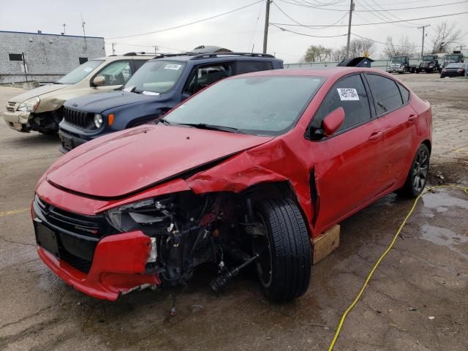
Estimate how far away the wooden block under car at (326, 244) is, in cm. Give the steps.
Opposite edges: (339, 224), (313, 264)
True size ≈ 40.1 cm
Size in the image = sqrt((339 - 313)^2 + (264 - 224)^2) = 48 px
Focal length ≈ 390 px
Distance = focal length * true size / size in the image = 390 * 40.1 / 48 = 325.8 cm
